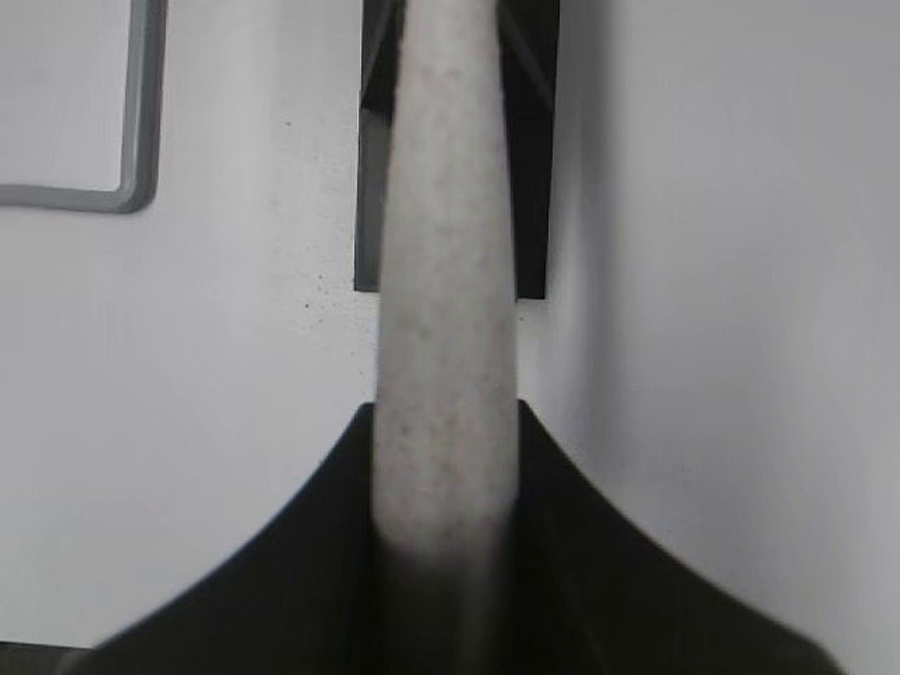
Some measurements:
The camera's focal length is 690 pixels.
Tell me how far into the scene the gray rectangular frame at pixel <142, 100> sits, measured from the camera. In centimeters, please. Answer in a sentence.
The camera is 28.1 centimetres from the gray rectangular frame at pixel <142, 100>.
